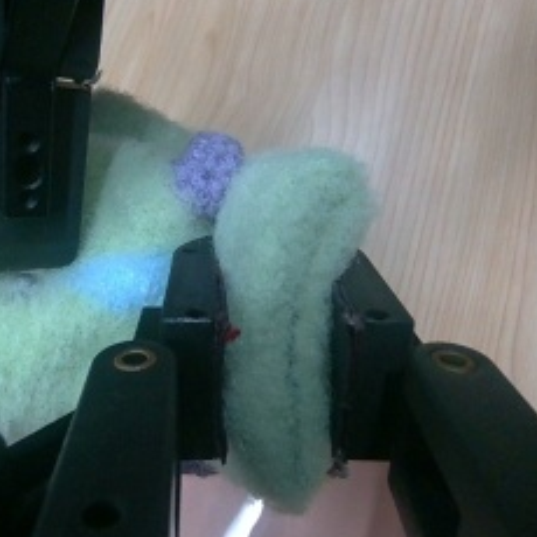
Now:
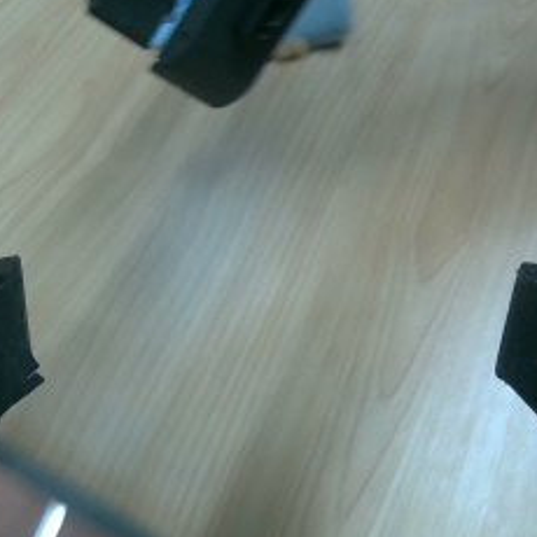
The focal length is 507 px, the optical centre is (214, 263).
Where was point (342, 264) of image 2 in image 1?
[498, 122]
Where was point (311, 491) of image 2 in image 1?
[515, 328]
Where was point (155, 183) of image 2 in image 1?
[296, 105]
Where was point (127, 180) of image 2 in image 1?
[270, 112]
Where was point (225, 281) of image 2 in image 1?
[384, 170]
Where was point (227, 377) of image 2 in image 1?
[409, 251]
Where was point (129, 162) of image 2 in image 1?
[268, 95]
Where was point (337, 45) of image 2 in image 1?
out of view
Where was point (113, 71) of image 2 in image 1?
[229, 21]
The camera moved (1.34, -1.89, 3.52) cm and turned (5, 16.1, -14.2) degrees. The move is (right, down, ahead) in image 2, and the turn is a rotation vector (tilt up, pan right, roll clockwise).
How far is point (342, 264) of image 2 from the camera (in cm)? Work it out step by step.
Same point in image 1: (498, 122)
Lens distortion: small
With the camera's turn undone = (498, 122) rotated by (-5, -16.1, 14.2) degrees = (348, 229)
Shift in y = 229 - 264 = -35 px
Pixels from centre = 229 - 263 = -34 px
Depth = (focal length * move down - pixels from centre * move ahead) / shift = (507 * (-1.89) - (-34) * 3.52) / (-35) = (-958.23 - (-119.68)) / (-35) = -838.55 / (-35) = 24.0 cm
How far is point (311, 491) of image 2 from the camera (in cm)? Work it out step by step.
Same point in image 1: (515, 328)
Lens distortion: small
With the camera's turn undone = (515, 328) rotated by (-5, -16.1, 14.2) degrees = (324, 413)
Shift in y = 413 - 491 = -78 px
Pixels from centre = 413 - 263 = 150 px
Depth = (focal length * move down - pixels from centre * move ahead) / shift = (507 * (-1.89) - 150 * 3.52) / (-78) = (-958.23 - 528) / (-78) = -1486.23 / (-78) = 19.1 cm
